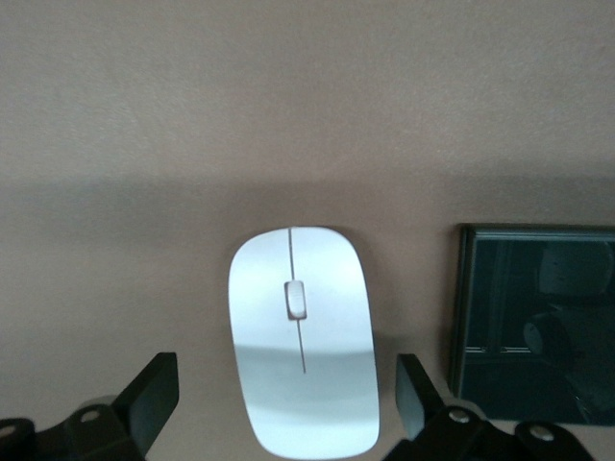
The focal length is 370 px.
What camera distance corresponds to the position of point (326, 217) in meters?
0.157

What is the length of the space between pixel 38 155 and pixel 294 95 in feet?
0.379

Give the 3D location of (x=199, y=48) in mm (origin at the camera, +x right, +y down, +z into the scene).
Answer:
(-44, -74, 147)

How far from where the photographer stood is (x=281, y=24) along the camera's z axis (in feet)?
0.468

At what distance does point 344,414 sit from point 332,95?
128 mm

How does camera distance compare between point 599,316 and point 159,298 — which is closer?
point 599,316

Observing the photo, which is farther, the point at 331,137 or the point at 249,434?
the point at 249,434

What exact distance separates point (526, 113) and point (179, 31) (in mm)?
139

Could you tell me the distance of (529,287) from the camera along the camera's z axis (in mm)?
142

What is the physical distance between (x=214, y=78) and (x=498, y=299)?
14.2 centimetres

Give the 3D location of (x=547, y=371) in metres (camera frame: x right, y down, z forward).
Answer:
(0.096, 0.055, 0.149)

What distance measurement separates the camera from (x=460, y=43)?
13.8cm

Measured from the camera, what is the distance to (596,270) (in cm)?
13.9

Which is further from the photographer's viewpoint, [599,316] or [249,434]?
[249,434]

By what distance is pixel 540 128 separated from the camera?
0.142 m

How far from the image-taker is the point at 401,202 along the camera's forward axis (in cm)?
15.3

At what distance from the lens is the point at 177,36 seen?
0.147 meters

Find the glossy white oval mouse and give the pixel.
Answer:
[303,337]
